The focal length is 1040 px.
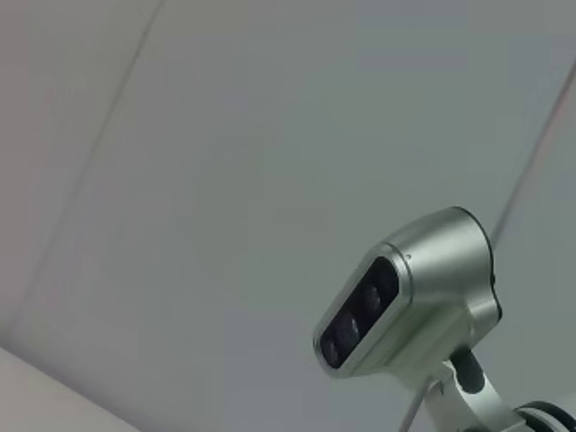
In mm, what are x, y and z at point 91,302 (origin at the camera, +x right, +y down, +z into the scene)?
(-182, 81, 984)

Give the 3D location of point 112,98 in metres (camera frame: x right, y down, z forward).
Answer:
(-0.165, -0.110, 1.013)

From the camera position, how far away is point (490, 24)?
0.879 m

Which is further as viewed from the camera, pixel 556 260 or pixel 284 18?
pixel 284 18

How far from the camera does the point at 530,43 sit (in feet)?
2.831

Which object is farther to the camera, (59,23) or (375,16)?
(59,23)

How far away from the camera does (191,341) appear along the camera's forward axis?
3.072 ft

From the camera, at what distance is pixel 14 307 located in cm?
101.6

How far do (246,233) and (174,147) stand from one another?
4.41 inches

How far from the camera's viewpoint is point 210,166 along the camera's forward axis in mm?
960

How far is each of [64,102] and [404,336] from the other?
644 millimetres

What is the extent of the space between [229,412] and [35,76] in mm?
387

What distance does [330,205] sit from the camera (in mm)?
906

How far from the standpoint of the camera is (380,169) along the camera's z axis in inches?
35.21

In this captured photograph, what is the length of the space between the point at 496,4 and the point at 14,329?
53.4 cm

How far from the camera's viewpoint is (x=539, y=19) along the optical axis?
0.864 m

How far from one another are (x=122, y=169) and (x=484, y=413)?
2.005ft

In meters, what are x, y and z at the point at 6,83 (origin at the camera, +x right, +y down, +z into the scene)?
(-0.275, -0.128, 1.060)

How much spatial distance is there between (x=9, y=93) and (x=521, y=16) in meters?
0.502

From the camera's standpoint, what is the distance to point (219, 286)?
93.6cm

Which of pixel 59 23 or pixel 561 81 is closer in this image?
pixel 561 81
